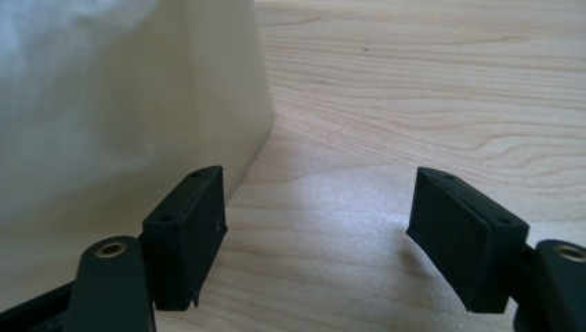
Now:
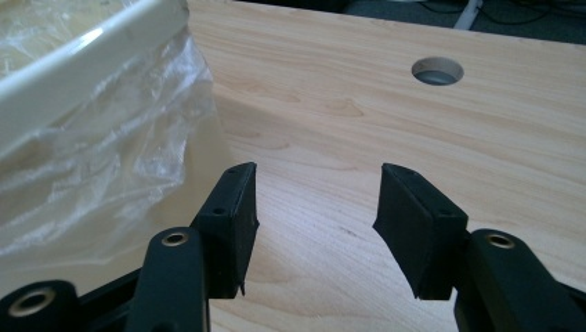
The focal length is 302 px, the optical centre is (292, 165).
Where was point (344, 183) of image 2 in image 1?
[306, 35]
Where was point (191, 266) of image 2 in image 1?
on the gripper
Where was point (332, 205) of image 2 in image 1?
[293, 59]
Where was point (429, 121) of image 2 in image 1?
out of view
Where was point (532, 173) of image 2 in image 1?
out of view
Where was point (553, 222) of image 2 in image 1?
[568, 27]
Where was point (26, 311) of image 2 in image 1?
on the gripper
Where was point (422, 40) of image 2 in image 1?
out of view
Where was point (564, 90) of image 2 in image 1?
out of view
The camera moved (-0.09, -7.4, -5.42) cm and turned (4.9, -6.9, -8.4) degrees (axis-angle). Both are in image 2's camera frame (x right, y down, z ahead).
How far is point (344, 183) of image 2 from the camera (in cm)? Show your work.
In image 1: (306, 35)
Lens distortion: small
With the camera's turn undone = (306, 35) rotated by (-4.9, 6.9, 8.4) degrees = (358, 69)
Parallax in y = 69 − 183 = -114 px
Pixels from centre = 69 − 165 = -96 px
Depth = (focal length × move down − pixels from centre × move ahead) / parallax = (302 × (-7.4) − (-96) × (-5.42)) / (-114) = (-2234.8 − 520.32) / (-114) = -2755.12 / (-114) = 24.2 cm
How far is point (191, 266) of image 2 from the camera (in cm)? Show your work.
In image 1: it moves with the camera, so can't triangulate
Depth by eye ≈ 5.9 cm
